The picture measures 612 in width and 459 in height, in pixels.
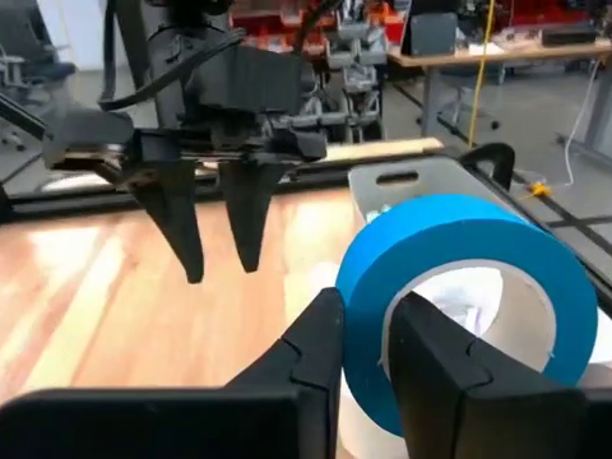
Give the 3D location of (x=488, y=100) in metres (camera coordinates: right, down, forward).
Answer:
(1.870, -1.323, 4.119)

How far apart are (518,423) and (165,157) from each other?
22.3 cm

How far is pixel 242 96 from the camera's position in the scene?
22.1 centimetres

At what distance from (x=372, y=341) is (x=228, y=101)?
0.550 feet

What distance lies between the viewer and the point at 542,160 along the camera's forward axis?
2.787 metres

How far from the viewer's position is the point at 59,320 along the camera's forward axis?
0.433 m

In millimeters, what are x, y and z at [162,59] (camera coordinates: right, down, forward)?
(-85, -101, 247)

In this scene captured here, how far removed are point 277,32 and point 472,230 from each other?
2.291 m

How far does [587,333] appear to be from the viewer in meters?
0.097

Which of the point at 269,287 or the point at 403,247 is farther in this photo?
the point at 269,287

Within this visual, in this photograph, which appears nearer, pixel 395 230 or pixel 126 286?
pixel 395 230

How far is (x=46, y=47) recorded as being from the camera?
4173 mm

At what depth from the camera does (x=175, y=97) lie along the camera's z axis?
0.247 meters

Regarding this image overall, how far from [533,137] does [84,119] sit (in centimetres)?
358.9

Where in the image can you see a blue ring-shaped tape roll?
(463, 306)

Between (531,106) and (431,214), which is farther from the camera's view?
(531,106)

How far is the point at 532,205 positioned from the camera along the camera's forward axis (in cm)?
227.1

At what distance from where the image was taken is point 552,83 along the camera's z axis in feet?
14.754
